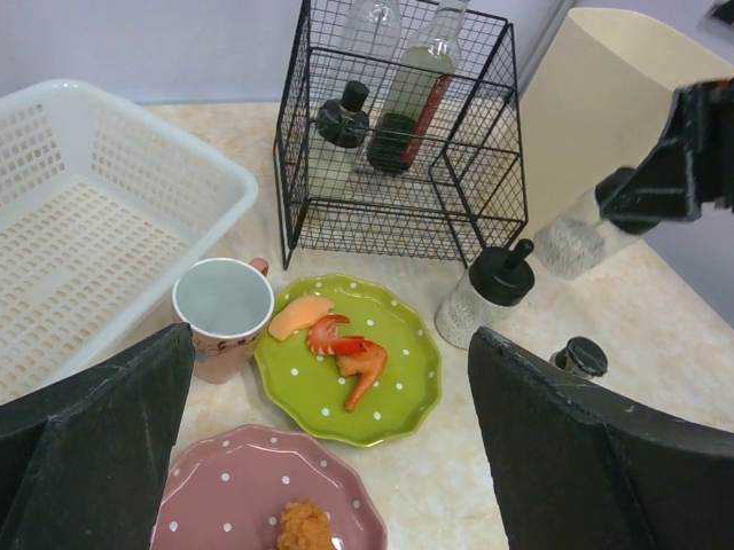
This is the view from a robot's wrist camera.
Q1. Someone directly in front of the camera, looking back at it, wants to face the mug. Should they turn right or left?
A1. Right.

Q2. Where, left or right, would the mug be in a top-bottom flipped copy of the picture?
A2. Left.

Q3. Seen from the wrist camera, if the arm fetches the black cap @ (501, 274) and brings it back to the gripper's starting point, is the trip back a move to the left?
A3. Yes.

